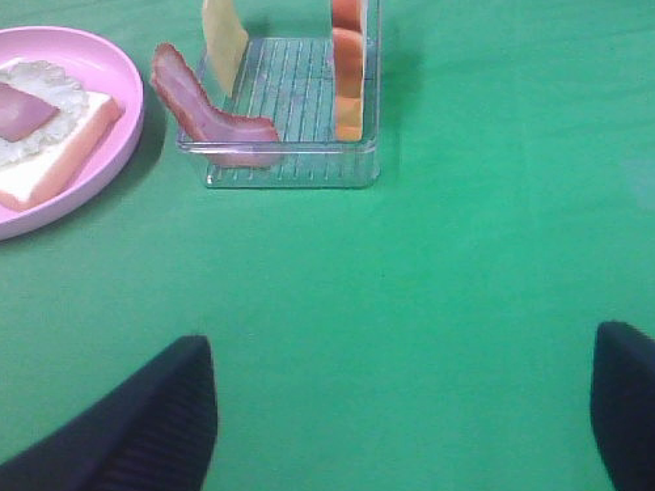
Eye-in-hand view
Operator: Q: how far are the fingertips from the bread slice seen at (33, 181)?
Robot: The bread slice seen at (33, 181) is 402 millimetres away.
